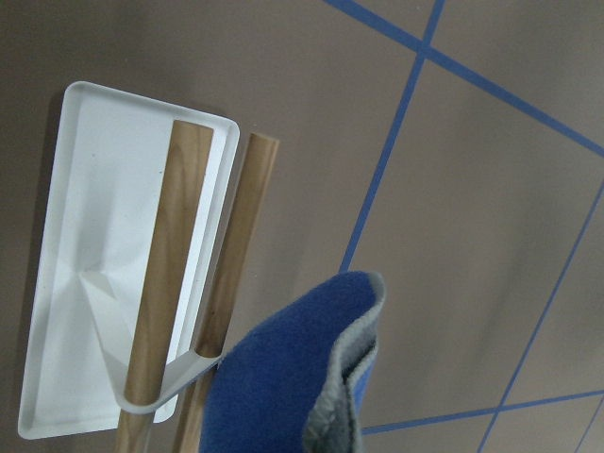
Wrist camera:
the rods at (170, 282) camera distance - 17.6 cm
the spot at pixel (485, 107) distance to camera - 42.5 cm
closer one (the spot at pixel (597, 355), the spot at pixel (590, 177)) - The spot at pixel (590, 177)
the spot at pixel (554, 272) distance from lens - 60.6 cm
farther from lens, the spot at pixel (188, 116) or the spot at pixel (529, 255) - The spot at pixel (529, 255)
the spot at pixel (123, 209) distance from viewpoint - 28.4 cm
